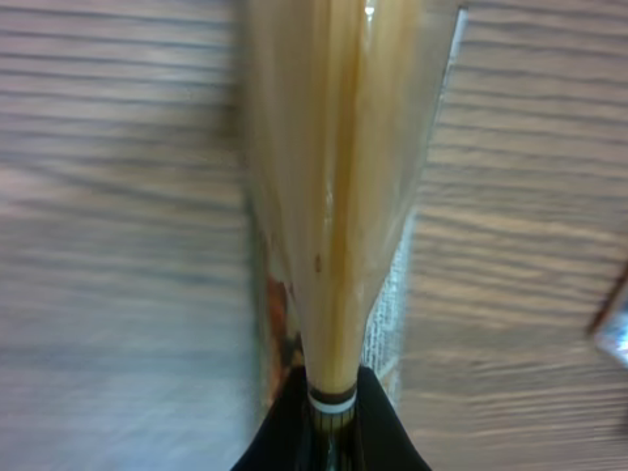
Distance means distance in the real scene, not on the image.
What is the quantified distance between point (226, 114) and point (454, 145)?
0.100m

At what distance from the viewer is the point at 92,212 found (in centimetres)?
17.0

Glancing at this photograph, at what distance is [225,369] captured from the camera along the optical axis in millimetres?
189

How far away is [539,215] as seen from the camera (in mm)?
201

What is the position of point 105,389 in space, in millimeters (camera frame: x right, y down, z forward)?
(-87, 64, 182)

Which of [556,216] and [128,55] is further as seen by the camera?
[556,216]

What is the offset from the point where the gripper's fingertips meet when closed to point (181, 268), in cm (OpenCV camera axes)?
(-6.0, -2.1, 8.4)

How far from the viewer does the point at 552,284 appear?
0.686 feet

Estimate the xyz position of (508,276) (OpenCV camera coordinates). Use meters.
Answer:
(0.096, 0.020, 0.204)

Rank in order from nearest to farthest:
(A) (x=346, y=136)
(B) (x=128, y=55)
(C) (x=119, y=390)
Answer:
(A) (x=346, y=136), (B) (x=128, y=55), (C) (x=119, y=390)

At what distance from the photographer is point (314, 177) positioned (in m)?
0.135

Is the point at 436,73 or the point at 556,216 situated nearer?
the point at 436,73

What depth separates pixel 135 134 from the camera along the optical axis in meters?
0.167

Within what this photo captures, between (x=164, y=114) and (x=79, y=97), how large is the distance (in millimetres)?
30

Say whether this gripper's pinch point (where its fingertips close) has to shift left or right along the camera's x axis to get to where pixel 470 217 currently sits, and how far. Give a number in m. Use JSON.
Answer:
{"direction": "right", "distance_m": 0.068}

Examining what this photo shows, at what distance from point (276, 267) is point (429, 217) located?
73 mm

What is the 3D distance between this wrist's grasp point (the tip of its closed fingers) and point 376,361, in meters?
0.111

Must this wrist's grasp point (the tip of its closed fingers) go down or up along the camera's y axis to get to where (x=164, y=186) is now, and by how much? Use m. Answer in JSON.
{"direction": "up", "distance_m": 0.054}

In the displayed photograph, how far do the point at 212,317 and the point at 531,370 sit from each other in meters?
0.165

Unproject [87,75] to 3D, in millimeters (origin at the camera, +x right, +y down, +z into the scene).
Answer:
(-84, -59, 161)

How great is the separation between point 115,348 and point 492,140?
0.616 feet

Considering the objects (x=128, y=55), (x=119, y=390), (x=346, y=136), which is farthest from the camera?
(x=119, y=390)

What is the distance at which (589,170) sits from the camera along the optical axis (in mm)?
202

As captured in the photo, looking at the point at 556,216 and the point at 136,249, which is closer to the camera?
the point at 136,249

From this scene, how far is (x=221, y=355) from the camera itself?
18.7 cm

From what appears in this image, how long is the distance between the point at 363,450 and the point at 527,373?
0.192 m

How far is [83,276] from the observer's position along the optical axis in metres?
0.173
